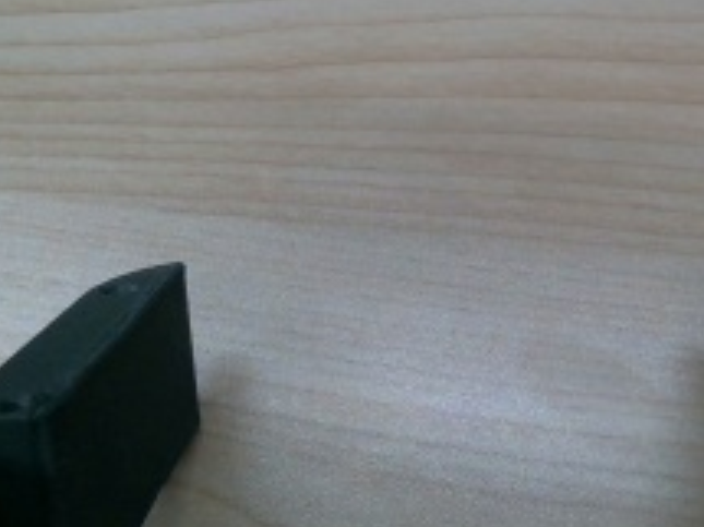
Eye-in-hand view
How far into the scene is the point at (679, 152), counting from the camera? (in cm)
Roughly 12.0cm from the viewpoint.
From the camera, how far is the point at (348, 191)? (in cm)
I'd estimate 12.1cm.
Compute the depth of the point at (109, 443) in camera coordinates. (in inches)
The camera is 2.8in from the point at (109, 443).
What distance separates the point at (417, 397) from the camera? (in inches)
The depth is 4.1in.
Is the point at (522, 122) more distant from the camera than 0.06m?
yes
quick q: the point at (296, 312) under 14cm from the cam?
yes
